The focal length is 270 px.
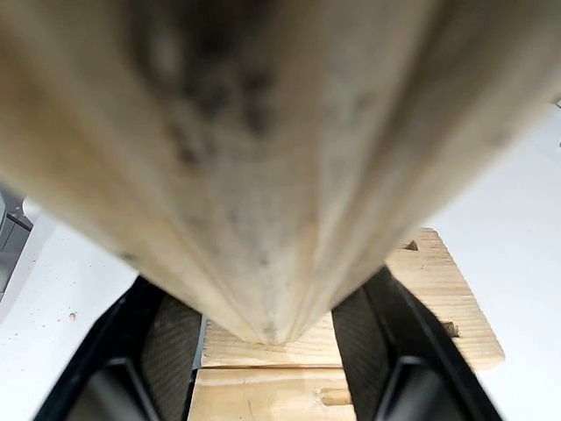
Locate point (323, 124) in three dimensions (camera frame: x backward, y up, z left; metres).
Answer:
(-0.036, 0.014, -0.006)

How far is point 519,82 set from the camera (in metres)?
0.041

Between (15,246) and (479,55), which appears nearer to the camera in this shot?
(479,55)

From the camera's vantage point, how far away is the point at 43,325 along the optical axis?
206mm

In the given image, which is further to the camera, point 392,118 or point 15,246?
point 15,246

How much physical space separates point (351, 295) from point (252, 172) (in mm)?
47

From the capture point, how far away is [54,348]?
19.7 cm

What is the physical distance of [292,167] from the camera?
39 mm

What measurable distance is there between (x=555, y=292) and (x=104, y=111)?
38.8 centimetres

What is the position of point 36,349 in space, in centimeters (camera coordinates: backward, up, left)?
(-19.5, -9.2, 17.9)

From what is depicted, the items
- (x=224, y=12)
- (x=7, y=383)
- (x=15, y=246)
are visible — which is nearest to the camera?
(x=224, y=12)

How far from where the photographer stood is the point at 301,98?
3.4 centimetres

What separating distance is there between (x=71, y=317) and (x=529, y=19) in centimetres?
28.5

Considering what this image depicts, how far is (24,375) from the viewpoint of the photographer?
0.184 m

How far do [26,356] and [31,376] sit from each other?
0.016m

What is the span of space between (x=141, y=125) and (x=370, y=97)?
0.031 meters

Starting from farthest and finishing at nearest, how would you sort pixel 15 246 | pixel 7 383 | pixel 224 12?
1. pixel 15 246
2. pixel 7 383
3. pixel 224 12

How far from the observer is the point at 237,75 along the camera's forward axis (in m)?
0.034

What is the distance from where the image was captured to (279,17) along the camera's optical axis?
3.1cm

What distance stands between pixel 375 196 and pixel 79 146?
0.046 meters

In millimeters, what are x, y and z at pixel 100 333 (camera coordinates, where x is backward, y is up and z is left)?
(-60, -25, 40)

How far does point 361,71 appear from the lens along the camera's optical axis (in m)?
0.034
